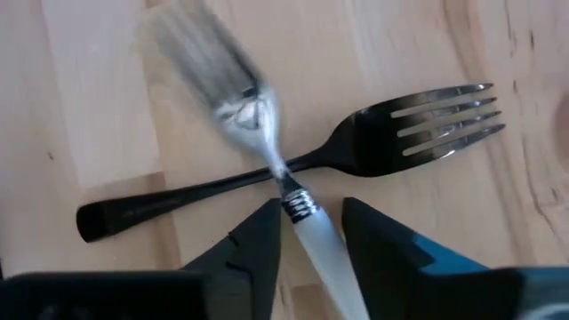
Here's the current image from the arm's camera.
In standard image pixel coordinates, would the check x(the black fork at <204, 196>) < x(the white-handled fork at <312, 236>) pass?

yes

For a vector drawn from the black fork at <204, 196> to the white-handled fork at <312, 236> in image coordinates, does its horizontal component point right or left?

right

